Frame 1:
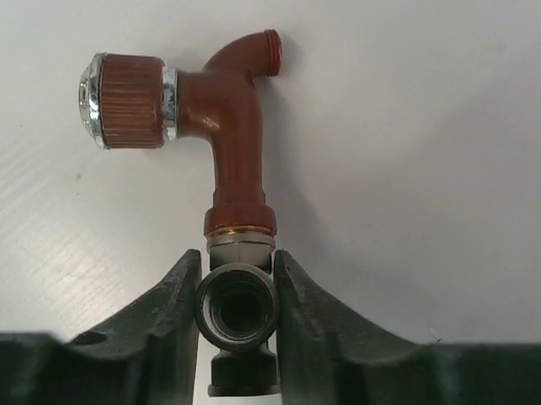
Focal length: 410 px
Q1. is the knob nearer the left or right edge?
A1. left

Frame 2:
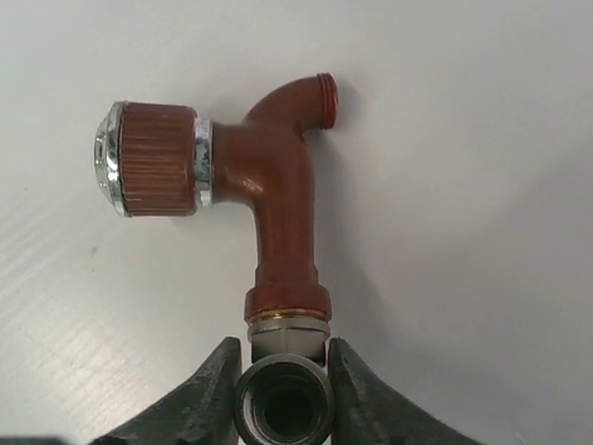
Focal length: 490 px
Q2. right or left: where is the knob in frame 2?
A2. left

